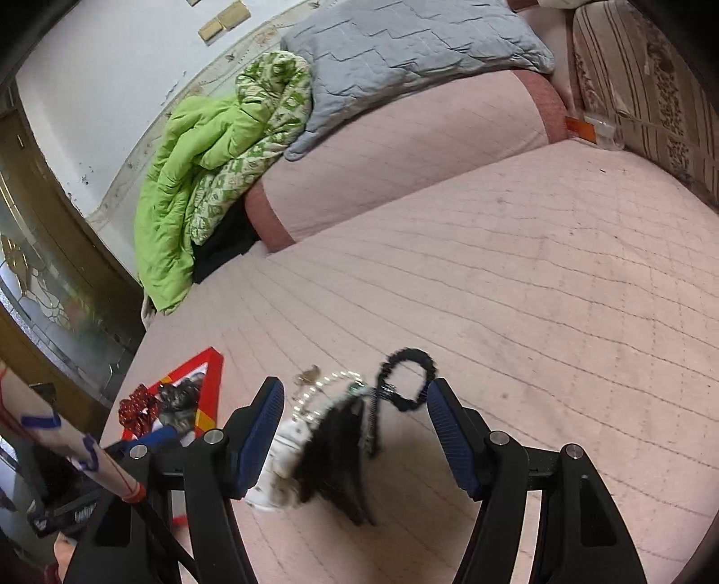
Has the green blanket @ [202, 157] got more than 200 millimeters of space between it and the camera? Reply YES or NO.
YES
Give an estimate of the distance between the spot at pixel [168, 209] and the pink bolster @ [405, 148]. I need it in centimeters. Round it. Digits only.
65
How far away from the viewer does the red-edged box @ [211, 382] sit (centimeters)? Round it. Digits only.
34
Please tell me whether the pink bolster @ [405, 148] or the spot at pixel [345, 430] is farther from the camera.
pink bolster @ [405, 148]
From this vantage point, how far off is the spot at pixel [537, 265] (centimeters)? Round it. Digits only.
23
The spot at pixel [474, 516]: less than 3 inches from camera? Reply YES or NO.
NO
